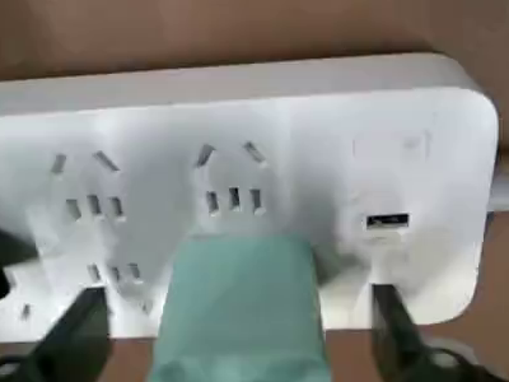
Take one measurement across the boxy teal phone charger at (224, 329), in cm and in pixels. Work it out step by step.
Actual span ≈ 4.0 cm
Endpoints: (159, 329), (322, 329)
Span in pixels = 322 - 159 = 163 px
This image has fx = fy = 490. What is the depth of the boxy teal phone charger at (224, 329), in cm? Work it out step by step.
Depth = focal length · actual span / span in pixels = 490 · 4.0 / 163 = 12.0 cm
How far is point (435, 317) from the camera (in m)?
0.162
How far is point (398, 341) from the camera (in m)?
0.109
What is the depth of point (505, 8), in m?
0.145
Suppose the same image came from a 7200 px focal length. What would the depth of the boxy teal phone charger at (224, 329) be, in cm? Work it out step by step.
Depth = focal length · actual span / span in pixels = 7200 · 4.0 / 163 = 176.7 cm
